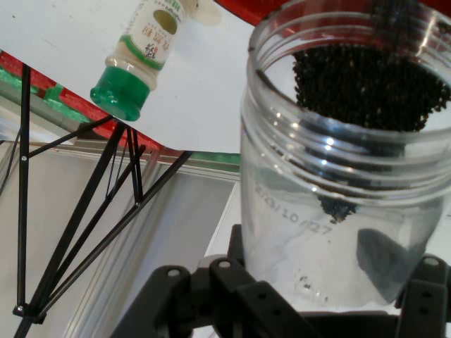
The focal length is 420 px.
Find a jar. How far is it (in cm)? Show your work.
Location: (135, 63)
Edges: (119, 39), (164, 62)
Span in the image = sqrt((164 - 119)^2 + (62 - 39)^2) = 51 px
Physical span: about 3.3 cm
Distance = focal length * physical span / span in the image = 420 * 3.3 / 51 = 27.2 cm
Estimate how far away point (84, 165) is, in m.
1.585
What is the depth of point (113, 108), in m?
0.290
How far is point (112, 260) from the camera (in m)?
1.090
